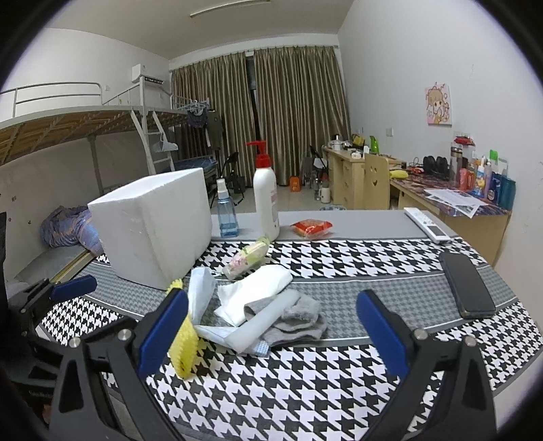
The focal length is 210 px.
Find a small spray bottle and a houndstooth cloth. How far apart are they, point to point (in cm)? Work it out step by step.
Small spray bottle: at (226, 211), depth ≈ 44.3 cm
Houndstooth cloth: at (305, 389), depth ≈ 15.4 cm
Offset across the image ≈ 23.3 cm
Depth offset = 44.3 - 15.4 = 28.9 cm
Straight-line distance = √(offset across the image² + depth offset²) = √(23.3² + 28.9²) = 37.1 cm
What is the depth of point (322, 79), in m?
2.972
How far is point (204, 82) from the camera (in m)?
3.135
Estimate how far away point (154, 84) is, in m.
2.703
